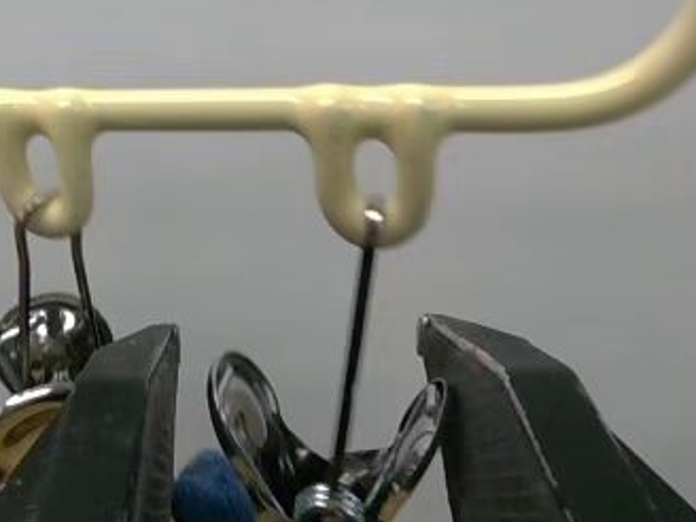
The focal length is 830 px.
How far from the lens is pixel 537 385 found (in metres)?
0.081

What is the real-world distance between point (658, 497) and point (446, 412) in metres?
0.033

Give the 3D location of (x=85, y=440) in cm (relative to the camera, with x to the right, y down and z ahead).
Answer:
(-2.3, 1.6, 7.1)

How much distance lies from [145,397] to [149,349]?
0.040 ft

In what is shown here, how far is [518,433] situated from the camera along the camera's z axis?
0.079 meters

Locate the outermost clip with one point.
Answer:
(321, 508)

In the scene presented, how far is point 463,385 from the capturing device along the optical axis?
9.5cm

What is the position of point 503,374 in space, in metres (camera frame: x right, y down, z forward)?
(0.015, 0.011, 0.084)

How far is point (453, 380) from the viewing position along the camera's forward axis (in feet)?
0.325

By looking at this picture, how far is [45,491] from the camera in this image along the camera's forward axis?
6.6cm

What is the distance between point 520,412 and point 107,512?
3.8 cm

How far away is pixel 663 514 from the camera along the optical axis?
0.070 meters

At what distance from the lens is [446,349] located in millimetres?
100

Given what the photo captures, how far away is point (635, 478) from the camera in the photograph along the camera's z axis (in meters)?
0.073
